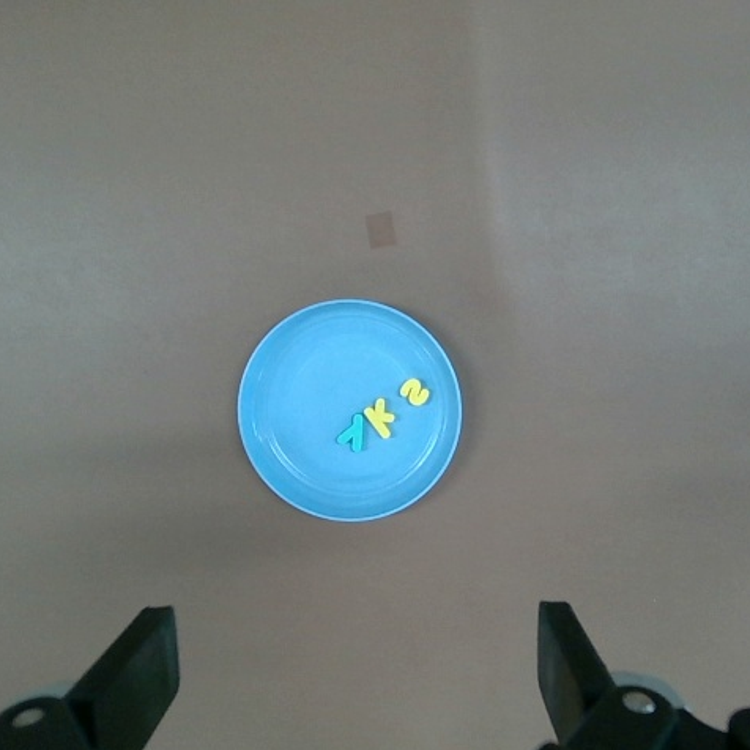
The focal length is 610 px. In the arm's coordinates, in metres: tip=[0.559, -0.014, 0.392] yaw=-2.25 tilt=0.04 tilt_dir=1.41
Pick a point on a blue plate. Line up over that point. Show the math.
Blue plate: at (300, 457)
Going straight down, the gripper lands at: (404, 406)
Gap right in the image ≈ -0.097 m
Gap up in the image ≈ -0.046 m
Image right, in the arm's axes = (cos(yaw), sin(yaw)) = (cos(-2.25), sin(-2.25)) = (-0.628, -0.778)
Image up, in the arm's axes = (-sin(yaw), cos(yaw)) = (0.778, -0.628)
Move = gap right × image right + gap up × image up = -0.097 × (-0.628, -0.778) + (-0.046) × (0.778, -0.628) = (0.025, 0.104) m
Goal = tip + move = (0.559, -0.014) + (0.025, 0.104) = (0.584, 0.090) m
Length of the move = √(0.025² + 0.104²) = 0.107 m
Lined up already (within 0.02 m)? 0.107 ≥ 0.02, so no
